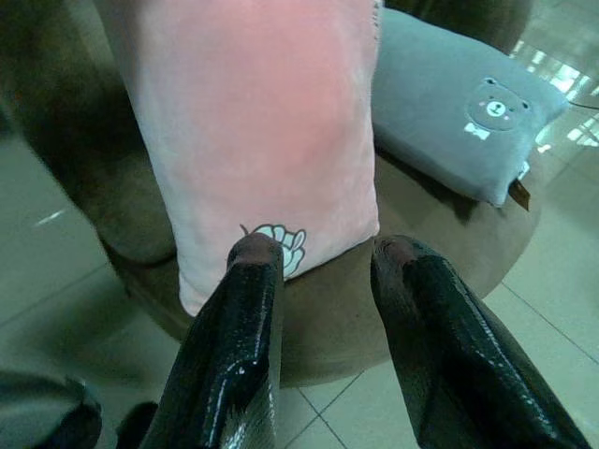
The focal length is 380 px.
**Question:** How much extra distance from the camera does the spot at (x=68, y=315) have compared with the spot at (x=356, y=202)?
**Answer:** 18.5 inches.

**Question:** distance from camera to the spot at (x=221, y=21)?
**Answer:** 9.6 inches.

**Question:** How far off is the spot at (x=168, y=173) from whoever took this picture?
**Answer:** 12.0 inches.

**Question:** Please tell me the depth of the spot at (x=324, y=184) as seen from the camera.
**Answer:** 13.2 inches.

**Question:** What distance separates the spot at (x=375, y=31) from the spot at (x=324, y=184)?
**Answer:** 5.3 inches.

